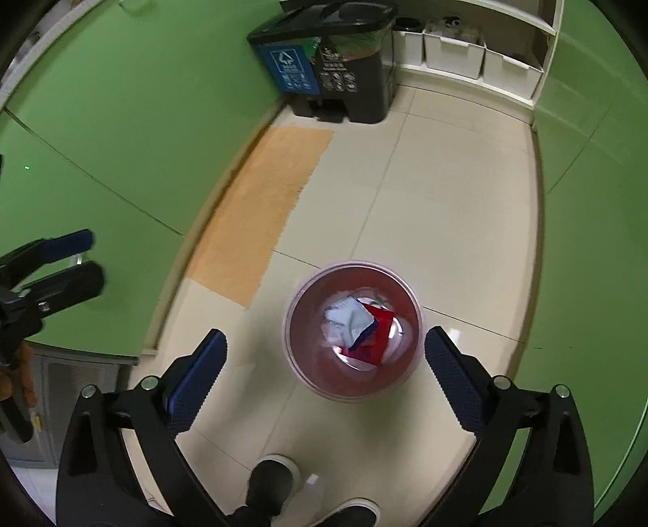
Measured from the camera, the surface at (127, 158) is 0.403 metres away.
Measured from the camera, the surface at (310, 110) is 0.759 metres away.
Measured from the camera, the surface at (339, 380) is 0.426 metres away.
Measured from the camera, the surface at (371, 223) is 0.612 metres away.
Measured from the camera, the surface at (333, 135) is 0.736 metres away.
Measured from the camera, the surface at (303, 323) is 0.426 metres away.
